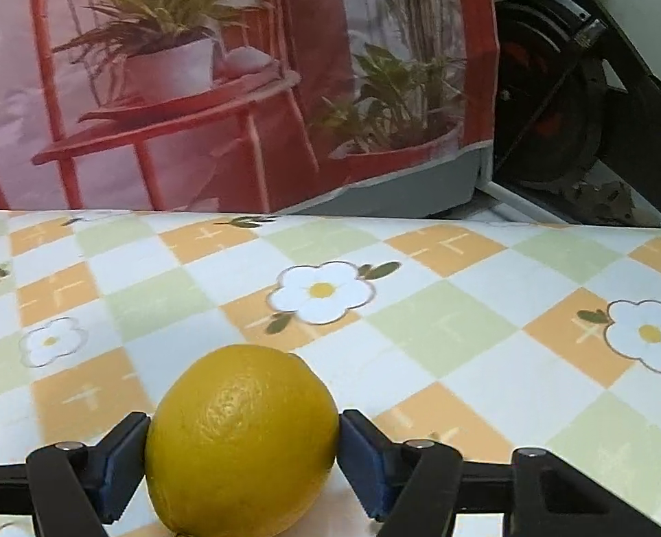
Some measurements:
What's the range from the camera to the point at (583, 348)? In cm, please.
That's 22 cm.
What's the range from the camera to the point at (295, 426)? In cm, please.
That's 12 cm.
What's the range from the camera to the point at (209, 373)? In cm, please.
That's 12 cm.
